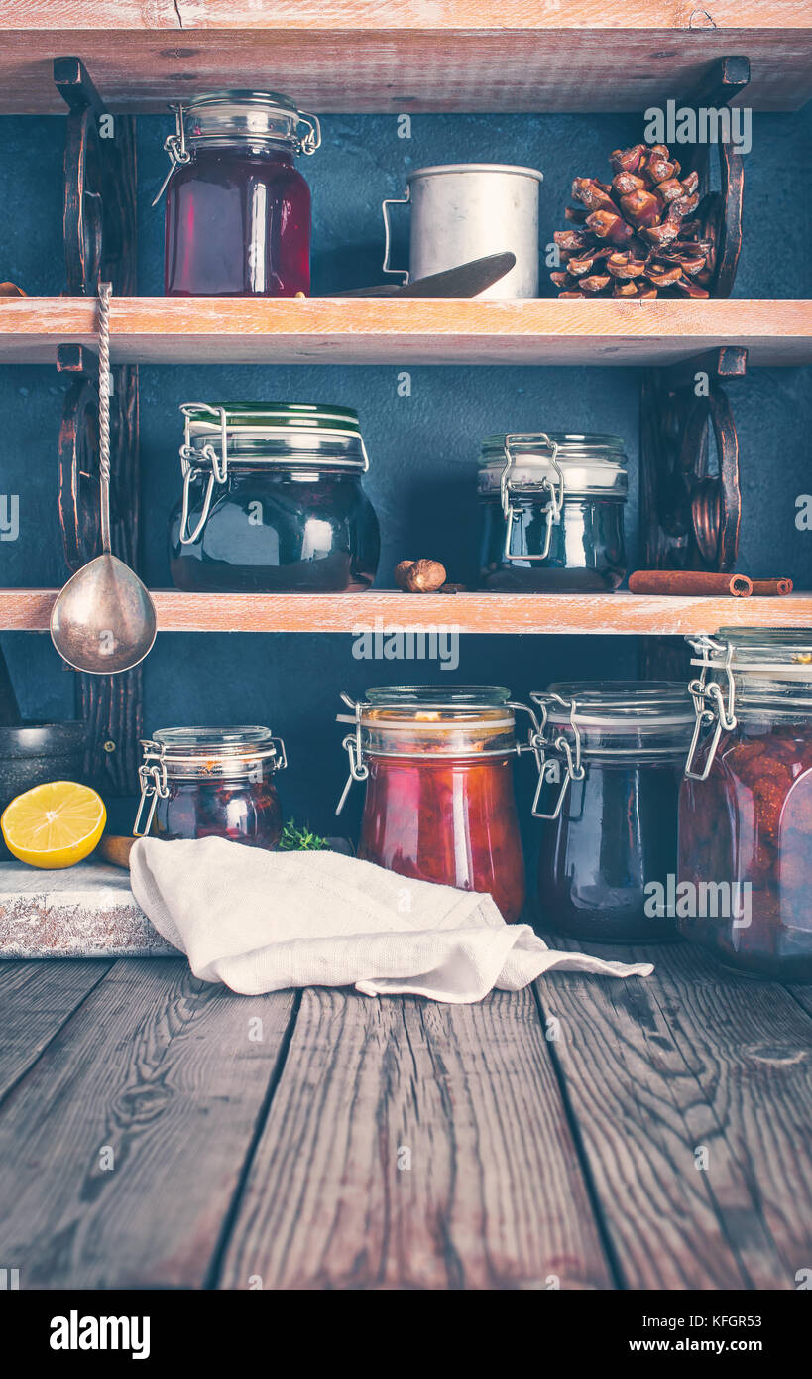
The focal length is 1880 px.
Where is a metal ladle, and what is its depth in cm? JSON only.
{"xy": [103, 583], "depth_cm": 110.3}
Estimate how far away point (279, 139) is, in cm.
113.3
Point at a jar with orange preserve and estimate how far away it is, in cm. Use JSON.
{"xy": [441, 788], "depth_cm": 110.3}
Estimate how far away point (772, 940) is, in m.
1.02
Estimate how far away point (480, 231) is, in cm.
113.5
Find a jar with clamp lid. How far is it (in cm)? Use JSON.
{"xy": [611, 807], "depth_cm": 110.2}
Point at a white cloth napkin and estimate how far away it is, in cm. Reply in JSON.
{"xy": [336, 926], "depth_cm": 104.5}
